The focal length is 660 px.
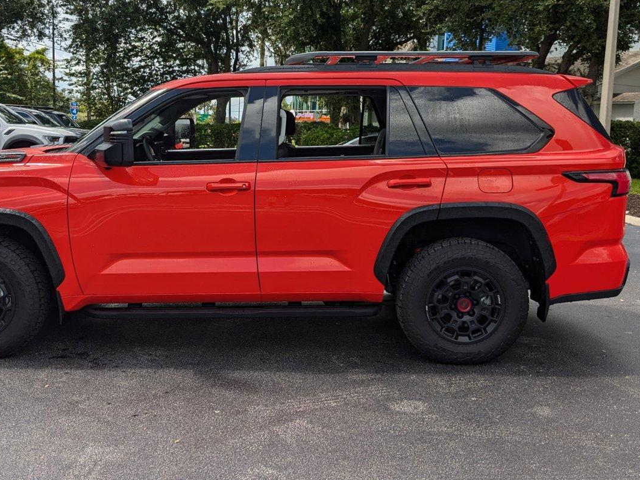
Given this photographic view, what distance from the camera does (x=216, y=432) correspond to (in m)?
3.39

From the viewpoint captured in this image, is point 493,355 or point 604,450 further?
point 493,355

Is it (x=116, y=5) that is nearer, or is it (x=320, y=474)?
(x=320, y=474)

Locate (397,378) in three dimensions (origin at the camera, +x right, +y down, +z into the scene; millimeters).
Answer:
(470, 850, 4213)

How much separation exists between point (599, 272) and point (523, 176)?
785 millimetres

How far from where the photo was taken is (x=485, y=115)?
14.1 ft

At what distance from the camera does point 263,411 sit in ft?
12.0

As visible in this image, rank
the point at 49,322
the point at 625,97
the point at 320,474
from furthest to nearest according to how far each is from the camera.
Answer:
1. the point at 625,97
2. the point at 49,322
3. the point at 320,474

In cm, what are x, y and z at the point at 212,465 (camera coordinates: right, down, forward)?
(-50, 103, 308)

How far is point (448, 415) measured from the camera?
372 cm

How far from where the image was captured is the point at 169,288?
163 inches

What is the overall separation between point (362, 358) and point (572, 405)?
1.29m

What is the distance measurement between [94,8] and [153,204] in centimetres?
2967

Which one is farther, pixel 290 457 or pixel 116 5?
pixel 116 5

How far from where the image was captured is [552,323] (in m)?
5.50

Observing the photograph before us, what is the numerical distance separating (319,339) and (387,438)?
152 centimetres

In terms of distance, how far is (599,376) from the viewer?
4415 millimetres

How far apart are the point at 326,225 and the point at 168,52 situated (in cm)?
3105

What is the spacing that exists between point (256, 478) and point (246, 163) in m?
1.94

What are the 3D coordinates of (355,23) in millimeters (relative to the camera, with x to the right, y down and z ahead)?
(1393, -8437, 25644)

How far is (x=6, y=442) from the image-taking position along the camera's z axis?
319 cm

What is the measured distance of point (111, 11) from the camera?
1157 inches

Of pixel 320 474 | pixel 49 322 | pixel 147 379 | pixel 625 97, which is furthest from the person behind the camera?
pixel 625 97
